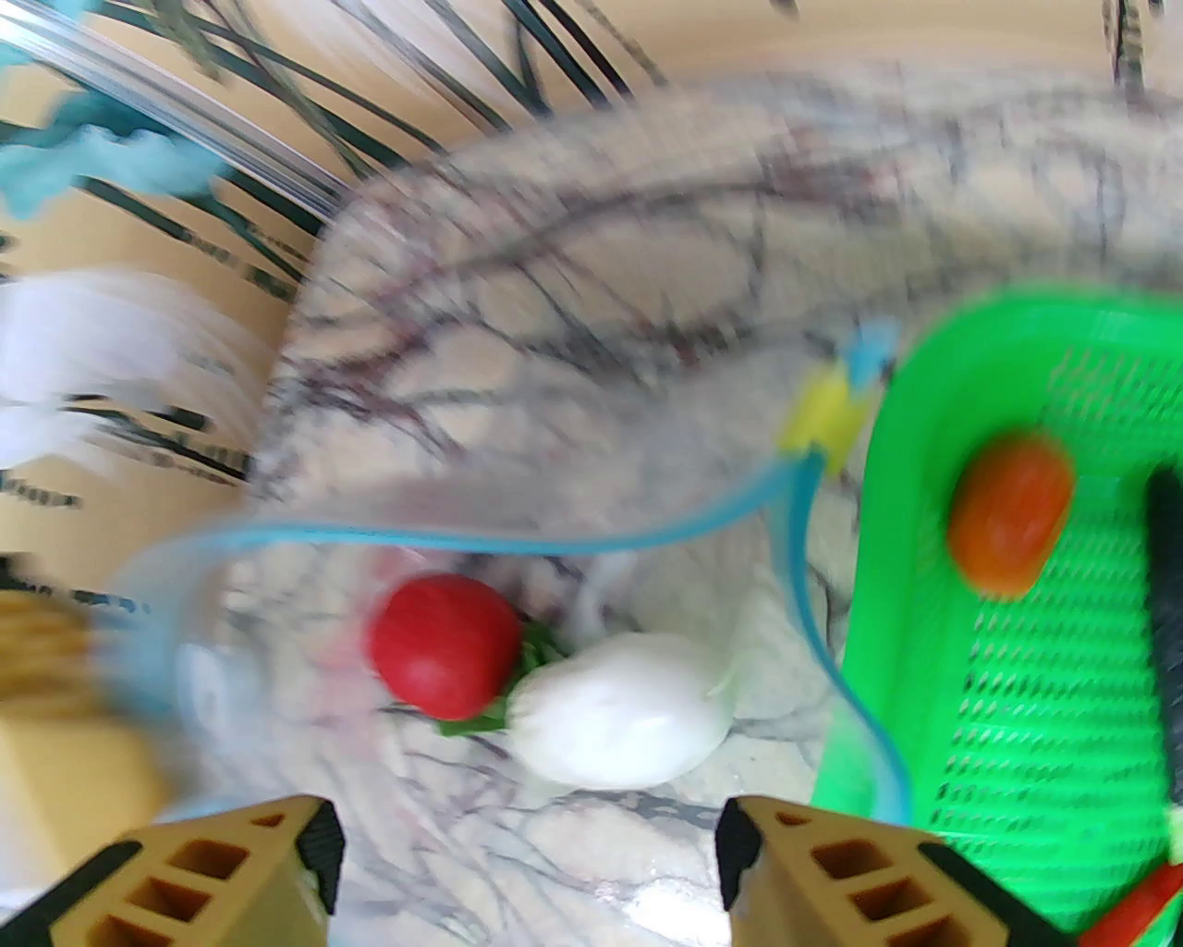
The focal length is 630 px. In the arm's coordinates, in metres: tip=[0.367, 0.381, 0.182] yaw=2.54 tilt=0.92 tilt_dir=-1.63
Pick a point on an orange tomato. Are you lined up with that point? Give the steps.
Orange tomato: pixel (1012, 498)
Where the gripper would land if it went straight down: (785, 689)
Gap right in the picture ≈ 0.099 m
Gap up in the picture ≈ 0.058 m
Picture right, in the arm's axes = (cos(yaw), sin(yaw)) = (cos(2.54), sin(2.54)) = (-0.824, 0.566)
Picture up, in the arm's axes = (-sin(yaw), cos(yaw)) = (-0.566, -0.824)
Move = gap right × picture right + gap up × picture up = 0.099 × (-0.824, 0.566) + 0.058 × (-0.566, -0.824) = (-0.114, 0.008) m
New position = tip + move = (0.367, 0.381) + (-0.114, 0.008) = (0.253, 0.389) m
Length of the move = √((-0.114)² + 0.008²) = 0.114 m
Lined up (within 0.02 m)? 0.114 ≥ 0.02, so no
